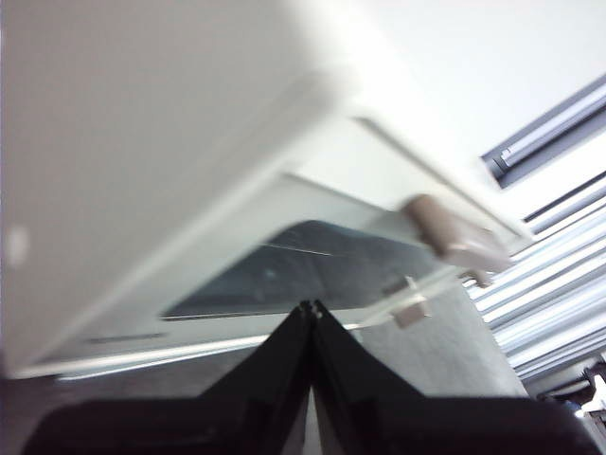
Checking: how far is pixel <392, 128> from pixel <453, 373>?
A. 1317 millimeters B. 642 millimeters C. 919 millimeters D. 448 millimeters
B
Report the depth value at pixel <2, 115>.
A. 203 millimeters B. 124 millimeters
A
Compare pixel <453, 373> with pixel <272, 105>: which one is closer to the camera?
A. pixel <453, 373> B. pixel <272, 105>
B
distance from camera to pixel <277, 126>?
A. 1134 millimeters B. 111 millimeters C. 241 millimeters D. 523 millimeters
B
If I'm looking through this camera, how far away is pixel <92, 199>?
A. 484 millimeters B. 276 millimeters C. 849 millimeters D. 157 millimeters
D
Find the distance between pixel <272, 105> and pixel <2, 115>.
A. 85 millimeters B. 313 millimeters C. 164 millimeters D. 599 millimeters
C
